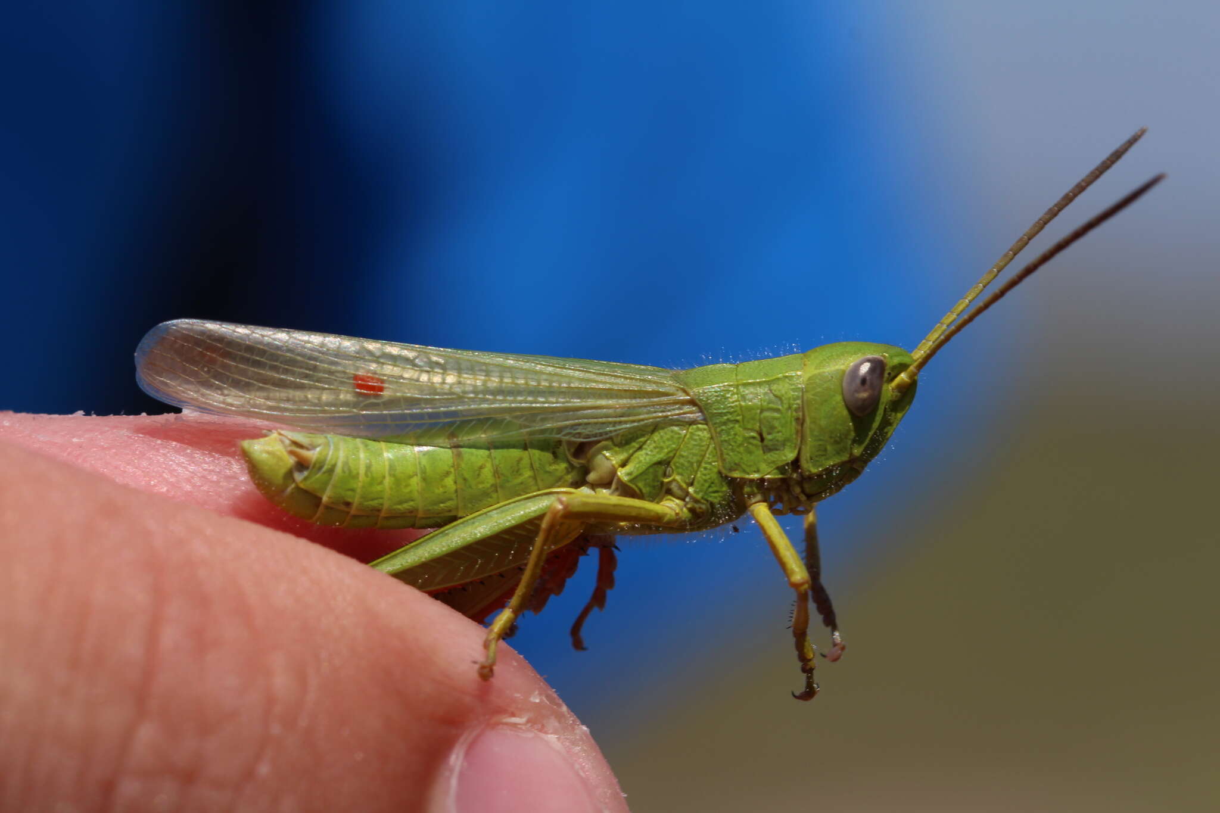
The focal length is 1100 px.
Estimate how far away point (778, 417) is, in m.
0.028
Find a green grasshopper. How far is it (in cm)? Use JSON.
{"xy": [560, 445], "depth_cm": 2.9}
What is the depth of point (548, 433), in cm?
2.9
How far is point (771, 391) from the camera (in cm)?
2.8
